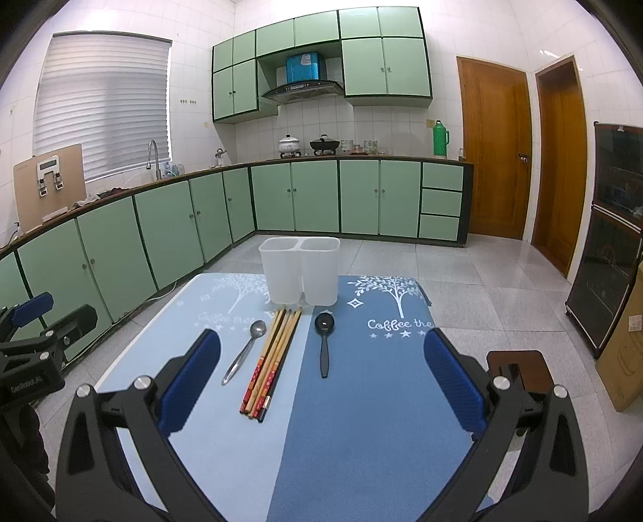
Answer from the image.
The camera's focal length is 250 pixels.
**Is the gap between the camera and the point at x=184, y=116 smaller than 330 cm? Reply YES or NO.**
YES

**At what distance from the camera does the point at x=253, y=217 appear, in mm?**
Somewhere near 2566 mm.

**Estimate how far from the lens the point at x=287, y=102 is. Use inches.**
Roughly 94.3 in from the viewpoint.

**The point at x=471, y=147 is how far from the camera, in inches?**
81.3 in or so.

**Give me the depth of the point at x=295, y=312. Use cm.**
The depth is 47.4 cm.

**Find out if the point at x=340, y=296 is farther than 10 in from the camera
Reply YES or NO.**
YES

